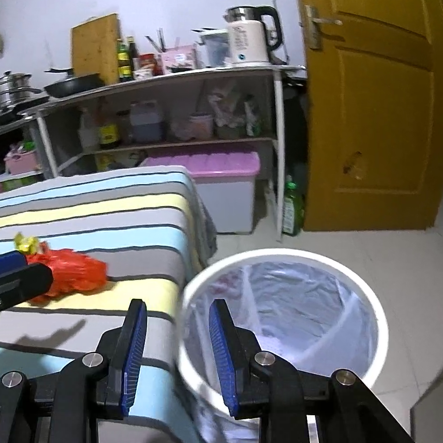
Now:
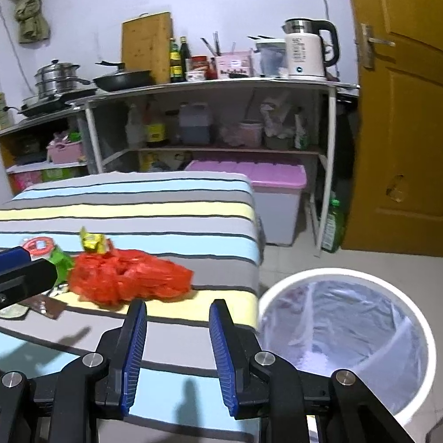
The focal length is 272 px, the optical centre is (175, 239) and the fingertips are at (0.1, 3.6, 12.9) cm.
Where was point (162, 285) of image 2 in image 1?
[79, 279]
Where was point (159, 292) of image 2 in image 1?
[78, 286]
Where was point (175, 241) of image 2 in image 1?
[104, 236]
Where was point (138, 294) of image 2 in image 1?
[60, 289]
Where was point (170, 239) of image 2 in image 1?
[99, 235]
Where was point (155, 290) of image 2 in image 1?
[74, 284]
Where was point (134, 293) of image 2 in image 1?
[56, 289]
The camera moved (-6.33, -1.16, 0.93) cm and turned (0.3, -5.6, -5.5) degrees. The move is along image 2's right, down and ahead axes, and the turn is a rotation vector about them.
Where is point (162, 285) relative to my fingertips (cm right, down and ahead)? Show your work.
In image 1: (79, 279)
Lens distortion: too large to triangulate
Depth by eye ≈ 26.6 cm
Right of the camera = (x − centre x) × depth ÷ focal length = (162 − 175) × 26.6 ÷ 272 = -1.3 cm
Down from the camera = (y − centre y) × depth ÷ focal length = (285 − 239) × 26.6 ÷ 272 = 4.5 cm
Offset = (right, down, depth) − fingertips = (-1.3, 4.5, 26.6) − (0.1, 3.6, 12.9) = (-1.4, 0.9, 13.7) cm
Between the fingers? no
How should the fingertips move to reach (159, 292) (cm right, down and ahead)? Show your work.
In image 1: (78, 286)
Lens distortion: too large to triangulate
Depth by eye ≈ 26.8 cm
Right of the camera = (x − centre x) × depth ÷ focal length = (159 − 175) × 26.8 ÷ 272 = -1.6 cm
Down from the camera = (y − centre y) × depth ÷ focal length = (292 − 239) × 26.8 ÷ 272 = 5.2 cm
Offset = (right, down, depth) − fingertips = (-1.6, 5.2, 26.8) − (0.1, 3.6, 12.9) = (-1.7, 1.6, 13.9) cm
Between the fingers? no
